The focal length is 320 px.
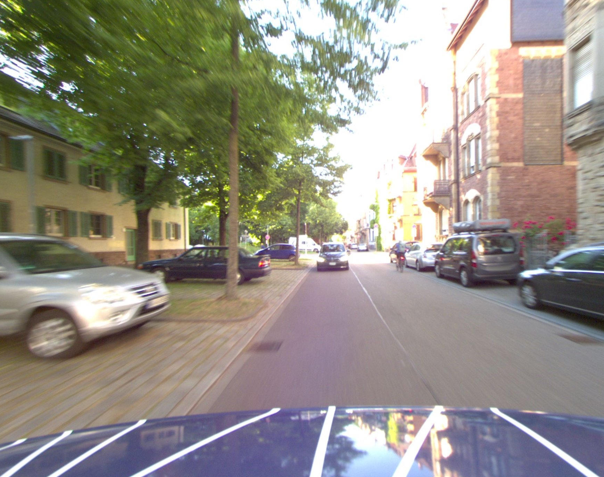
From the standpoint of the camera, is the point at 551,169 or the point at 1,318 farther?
the point at 551,169

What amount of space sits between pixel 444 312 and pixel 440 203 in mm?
15189

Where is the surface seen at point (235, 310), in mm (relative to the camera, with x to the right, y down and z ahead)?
(-1466, 1661, 7360)

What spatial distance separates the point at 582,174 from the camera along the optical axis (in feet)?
30.9

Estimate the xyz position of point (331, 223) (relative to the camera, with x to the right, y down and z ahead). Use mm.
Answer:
(5483, -2580, 54482)

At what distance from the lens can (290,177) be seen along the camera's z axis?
61.5ft

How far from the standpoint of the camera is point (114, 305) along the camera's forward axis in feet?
15.2

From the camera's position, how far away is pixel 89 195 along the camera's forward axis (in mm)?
18776

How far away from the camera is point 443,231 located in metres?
22.4

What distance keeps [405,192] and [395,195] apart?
5.27 ft

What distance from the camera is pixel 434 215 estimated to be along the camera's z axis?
2365cm

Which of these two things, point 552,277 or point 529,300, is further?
point 529,300

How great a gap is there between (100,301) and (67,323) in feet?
1.34

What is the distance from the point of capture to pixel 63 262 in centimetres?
533

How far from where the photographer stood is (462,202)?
19.0 metres

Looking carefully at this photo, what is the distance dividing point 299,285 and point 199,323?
6.27m

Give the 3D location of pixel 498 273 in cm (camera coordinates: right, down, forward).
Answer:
(617, 108, 919)

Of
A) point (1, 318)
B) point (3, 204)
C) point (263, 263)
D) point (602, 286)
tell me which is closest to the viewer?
point (1, 318)

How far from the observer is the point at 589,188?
9.15m

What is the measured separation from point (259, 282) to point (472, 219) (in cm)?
1280

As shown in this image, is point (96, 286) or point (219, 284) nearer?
point (96, 286)

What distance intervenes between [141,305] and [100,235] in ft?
57.4

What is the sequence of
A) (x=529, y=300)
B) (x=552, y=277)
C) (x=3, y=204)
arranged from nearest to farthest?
(x=552, y=277) → (x=529, y=300) → (x=3, y=204)
